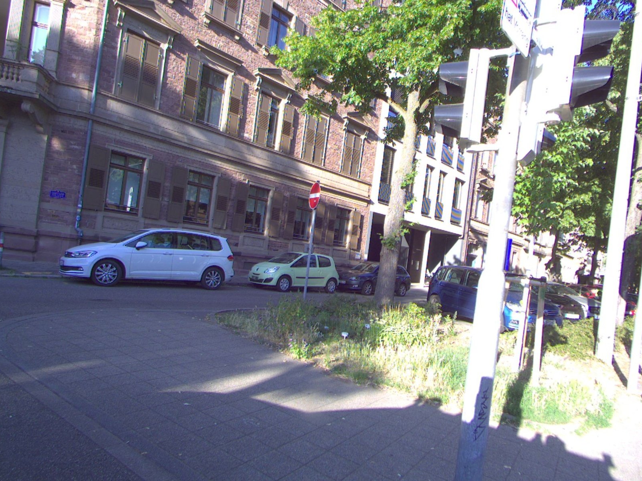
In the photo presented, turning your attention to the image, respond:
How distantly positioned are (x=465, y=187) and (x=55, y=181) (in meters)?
25.6

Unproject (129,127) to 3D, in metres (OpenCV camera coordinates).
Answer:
(-6.46, -3.67, 13.90)

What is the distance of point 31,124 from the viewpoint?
12871 mm

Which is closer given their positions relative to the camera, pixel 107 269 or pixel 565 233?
pixel 107 269

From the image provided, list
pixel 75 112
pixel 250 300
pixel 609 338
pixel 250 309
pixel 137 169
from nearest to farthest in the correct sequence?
pixel 609 338 < pixel 250 309 < pixel 250 300 < pixel 75 112 < pixel 137 169

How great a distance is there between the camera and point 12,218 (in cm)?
1276

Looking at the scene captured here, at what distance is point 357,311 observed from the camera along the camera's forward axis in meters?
8.67

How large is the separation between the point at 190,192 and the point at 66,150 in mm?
4408

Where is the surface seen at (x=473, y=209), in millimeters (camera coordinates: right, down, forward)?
(12044, -2349, 30710)

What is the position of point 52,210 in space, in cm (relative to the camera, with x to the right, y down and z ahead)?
(-843, -89, 1303)

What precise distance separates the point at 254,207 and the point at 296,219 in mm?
2440

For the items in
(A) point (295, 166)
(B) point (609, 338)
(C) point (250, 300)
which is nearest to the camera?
(B) point (609, 338)

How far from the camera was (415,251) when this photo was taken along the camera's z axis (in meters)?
30.3

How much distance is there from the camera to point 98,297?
8.51 m

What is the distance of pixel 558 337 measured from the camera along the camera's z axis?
27.5 feet

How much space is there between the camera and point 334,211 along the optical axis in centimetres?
2060

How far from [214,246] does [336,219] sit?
9524 millimetres

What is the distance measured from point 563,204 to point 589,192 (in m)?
9.68

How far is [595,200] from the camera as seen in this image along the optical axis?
1347 cm

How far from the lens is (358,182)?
71.4ft

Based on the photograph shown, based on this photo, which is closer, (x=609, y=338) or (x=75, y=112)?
(x=609, y=338)

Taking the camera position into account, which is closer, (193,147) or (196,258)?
(196,258)

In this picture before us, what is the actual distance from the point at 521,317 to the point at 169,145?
12.8 m
